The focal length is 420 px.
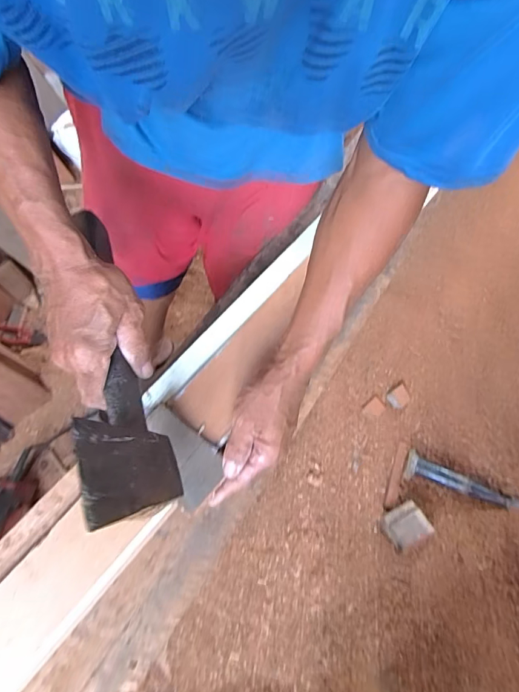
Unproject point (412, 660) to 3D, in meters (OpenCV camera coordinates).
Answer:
(0.204, 0.410, 0.594)

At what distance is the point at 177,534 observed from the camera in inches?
18.36

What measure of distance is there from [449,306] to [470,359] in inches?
4.50

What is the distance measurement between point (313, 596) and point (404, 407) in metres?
0.327

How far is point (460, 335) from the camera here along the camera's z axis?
0.779 meters

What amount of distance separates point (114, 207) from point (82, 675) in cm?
53.8

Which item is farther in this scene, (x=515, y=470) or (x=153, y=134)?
(x=515, y=470)

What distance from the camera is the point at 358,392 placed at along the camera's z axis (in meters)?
0.740

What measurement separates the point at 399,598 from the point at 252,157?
2.150ft

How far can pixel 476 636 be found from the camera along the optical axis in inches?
23.53

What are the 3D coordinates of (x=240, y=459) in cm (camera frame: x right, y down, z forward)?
(-1.8, 10.7, 42.1)

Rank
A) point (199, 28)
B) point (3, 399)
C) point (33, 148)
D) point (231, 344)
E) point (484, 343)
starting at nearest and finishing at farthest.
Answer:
point (199, 28) → point (33, 148) → point (231, 344) → point (484, 343) → point (3, 399)

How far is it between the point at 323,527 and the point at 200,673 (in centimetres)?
28.9

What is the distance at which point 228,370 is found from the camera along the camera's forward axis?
1.585 ft

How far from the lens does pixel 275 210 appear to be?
553mm

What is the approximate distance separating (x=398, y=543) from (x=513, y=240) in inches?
24.64

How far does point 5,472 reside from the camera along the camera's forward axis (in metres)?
0.980

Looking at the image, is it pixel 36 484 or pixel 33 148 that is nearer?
pixel 33 148

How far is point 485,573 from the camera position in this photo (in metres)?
0.643

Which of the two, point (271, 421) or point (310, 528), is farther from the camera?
point (310, 528)

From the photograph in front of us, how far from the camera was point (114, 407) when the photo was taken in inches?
14.33

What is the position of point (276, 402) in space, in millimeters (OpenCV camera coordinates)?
(17, 51, 407)

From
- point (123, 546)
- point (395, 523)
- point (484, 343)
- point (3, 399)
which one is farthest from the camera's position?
point (3, 399)
